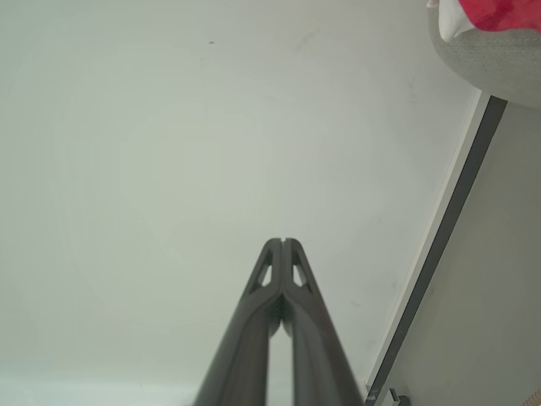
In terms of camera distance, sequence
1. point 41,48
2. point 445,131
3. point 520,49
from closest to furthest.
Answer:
point 520,49 < point 41,48 < point 445,131

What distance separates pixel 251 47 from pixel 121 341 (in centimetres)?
84.8

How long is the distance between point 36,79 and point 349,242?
2.358 feet

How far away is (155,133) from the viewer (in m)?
0.609

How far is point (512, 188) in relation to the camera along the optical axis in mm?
558

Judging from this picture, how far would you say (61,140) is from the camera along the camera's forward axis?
0.610 m

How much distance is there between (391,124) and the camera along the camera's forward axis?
0.607 m

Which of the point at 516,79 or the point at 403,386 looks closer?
the point at 516,79

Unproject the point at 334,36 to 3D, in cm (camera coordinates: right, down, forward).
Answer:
(11.2, -29.4, 54.1)

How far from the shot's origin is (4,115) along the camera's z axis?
1.920ft

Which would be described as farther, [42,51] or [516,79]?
[42,51]

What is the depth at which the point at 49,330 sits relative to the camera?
82.4 cm

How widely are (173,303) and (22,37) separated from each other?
637 mm

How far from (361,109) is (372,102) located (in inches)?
0.96

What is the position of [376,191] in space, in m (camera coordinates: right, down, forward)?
(0.241, -0.025, 0.670)

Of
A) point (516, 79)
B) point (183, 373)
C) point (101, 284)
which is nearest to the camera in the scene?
point (516, 79)

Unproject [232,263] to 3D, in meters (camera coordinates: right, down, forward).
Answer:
(-0.098, 0.155, 0.746)

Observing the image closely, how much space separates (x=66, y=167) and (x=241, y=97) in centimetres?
39.1

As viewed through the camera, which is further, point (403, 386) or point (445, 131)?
point (403, 386)

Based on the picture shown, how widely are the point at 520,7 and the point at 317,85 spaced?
431mm

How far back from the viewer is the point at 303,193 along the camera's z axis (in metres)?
0.668

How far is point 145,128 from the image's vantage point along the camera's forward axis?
1.982ft

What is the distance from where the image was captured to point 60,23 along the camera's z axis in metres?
0.525
